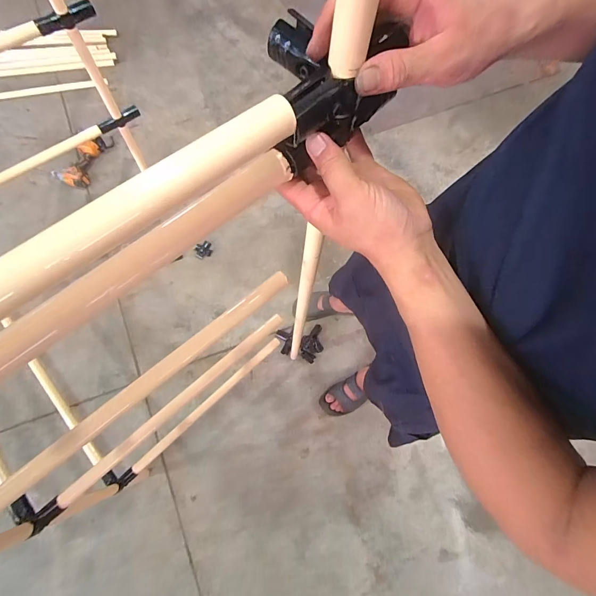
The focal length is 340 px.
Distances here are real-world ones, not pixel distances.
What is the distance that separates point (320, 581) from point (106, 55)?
2.606m

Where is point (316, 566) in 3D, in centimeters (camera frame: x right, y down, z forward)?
(6.2, 90.5, 114.8)

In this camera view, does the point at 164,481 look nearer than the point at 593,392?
No

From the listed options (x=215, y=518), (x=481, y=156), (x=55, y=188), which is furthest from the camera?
(x=481, y=156)

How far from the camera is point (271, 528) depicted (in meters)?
1.163

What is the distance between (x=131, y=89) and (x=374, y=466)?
6.957ft

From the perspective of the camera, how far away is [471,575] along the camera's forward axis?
1.127 meters

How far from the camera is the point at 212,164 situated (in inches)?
8.68

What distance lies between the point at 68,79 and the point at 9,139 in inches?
18.64

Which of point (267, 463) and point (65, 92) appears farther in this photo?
point (65, 92)

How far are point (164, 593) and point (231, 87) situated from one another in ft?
7.341

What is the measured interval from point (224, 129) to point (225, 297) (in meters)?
1.248

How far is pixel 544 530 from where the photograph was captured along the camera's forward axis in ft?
0.780

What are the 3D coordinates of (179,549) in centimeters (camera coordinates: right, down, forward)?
(-40.3, 85.6, 115.8)

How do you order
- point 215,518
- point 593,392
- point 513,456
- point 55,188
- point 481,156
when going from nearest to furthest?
point 593,392 → point 513,456 → point 215,518 → point 55,188 → point 481,156

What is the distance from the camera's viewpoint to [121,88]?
5.793 feet

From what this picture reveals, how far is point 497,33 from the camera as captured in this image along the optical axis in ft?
0.812

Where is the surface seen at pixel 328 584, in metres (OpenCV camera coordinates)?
(0.100, 0.956, 1.137)

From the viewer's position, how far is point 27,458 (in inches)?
50.80

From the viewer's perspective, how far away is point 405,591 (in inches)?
43.79

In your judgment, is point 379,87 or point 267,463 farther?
point 267,463

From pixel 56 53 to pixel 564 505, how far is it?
2.595 metres

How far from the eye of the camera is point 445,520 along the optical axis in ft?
3.897
